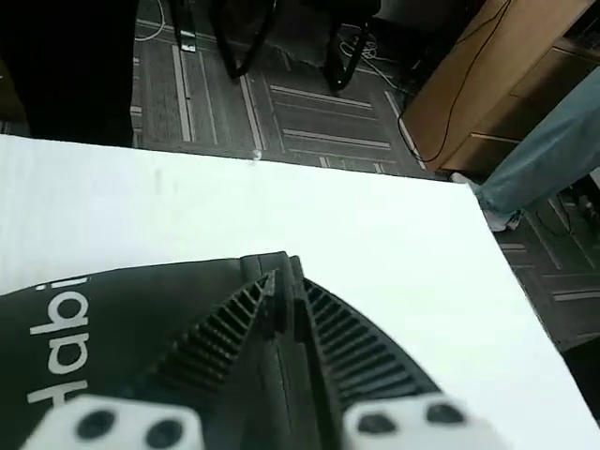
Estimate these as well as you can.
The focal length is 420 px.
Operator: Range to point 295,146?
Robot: 57.0 inches
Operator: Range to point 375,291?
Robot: 12.5 inches
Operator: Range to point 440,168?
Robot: 63.1 inches
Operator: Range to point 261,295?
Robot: 4.7 inches
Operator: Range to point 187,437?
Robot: 2.8 inches
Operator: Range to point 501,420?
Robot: 11.5 inches
